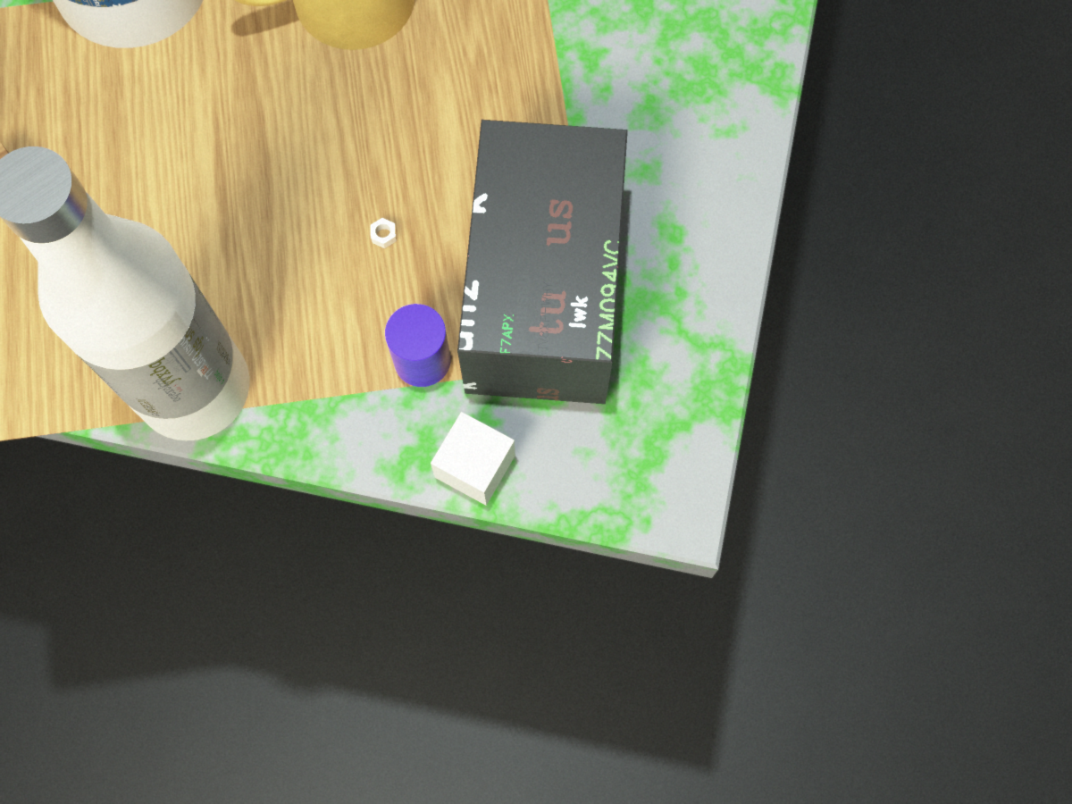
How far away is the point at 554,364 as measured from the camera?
631 mm

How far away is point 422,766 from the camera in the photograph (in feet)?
4.112

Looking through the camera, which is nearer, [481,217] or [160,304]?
[160,304]

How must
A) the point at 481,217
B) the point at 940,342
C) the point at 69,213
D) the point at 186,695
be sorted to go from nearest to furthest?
the point at 69,213, the point at 481,217, the point at 186,695, the point at 940,342

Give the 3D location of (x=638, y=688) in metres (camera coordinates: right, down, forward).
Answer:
(0.098, 0.274, 1.274)

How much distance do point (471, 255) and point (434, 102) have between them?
0.142 meters

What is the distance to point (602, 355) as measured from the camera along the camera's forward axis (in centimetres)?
62.2

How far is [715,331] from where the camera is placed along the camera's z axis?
69.8 centimetres

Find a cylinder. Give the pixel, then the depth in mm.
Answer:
(418,345), 651 mm

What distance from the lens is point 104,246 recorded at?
50.7cm

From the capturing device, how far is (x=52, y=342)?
69.7 centimetres

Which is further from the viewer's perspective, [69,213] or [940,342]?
[940,342]

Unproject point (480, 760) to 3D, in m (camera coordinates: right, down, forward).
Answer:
(-0.053, 0.338, 1.255)

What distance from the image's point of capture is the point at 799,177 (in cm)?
143.2

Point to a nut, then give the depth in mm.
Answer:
[381,226], 712 mm

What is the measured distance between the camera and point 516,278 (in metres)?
0.634

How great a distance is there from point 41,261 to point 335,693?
2.757ft

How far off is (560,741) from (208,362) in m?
0.749
